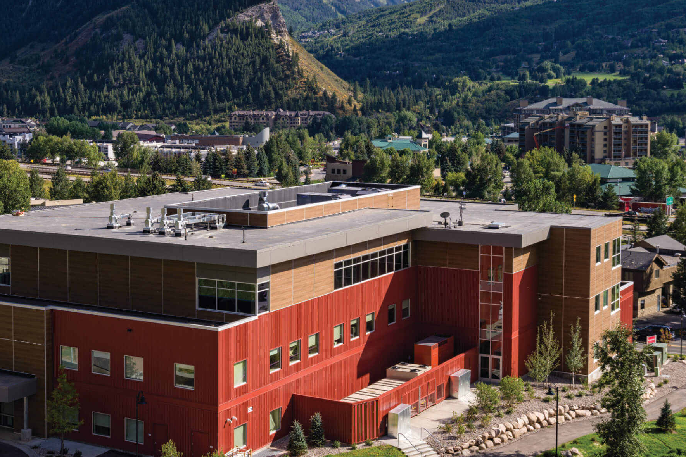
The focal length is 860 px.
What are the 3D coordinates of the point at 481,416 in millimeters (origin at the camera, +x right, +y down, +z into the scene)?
(7692, 10530, 49010)

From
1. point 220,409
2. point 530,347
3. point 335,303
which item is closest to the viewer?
point 220,409

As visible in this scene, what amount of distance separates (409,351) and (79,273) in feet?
72.1

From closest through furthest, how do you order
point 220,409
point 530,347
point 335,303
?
1. point 220,409
2. point 335,303
3. point 530,347

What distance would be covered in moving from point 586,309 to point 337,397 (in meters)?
18.4

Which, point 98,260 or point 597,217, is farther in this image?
point 597,217

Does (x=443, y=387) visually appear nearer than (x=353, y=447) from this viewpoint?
No

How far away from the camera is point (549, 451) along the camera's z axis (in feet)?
152

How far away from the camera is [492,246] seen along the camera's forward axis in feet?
177

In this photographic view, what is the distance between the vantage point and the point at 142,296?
144ft

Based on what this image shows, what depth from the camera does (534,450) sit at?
1835 inches

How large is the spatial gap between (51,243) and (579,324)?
110 ft

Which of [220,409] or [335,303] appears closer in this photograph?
[220,409]

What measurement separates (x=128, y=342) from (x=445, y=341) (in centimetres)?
2125

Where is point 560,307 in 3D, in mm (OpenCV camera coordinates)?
(14211, 5147, 57489)

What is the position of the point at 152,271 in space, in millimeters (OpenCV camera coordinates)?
(-9714, 2202, 43531)

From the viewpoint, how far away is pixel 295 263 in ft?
146

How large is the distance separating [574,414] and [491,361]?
5.94 metres

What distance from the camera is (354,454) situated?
1687 inches

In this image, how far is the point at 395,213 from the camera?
56.3 m

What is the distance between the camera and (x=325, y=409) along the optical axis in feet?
146

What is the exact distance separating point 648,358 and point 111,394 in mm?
32833

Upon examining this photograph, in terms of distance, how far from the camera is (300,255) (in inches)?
1727
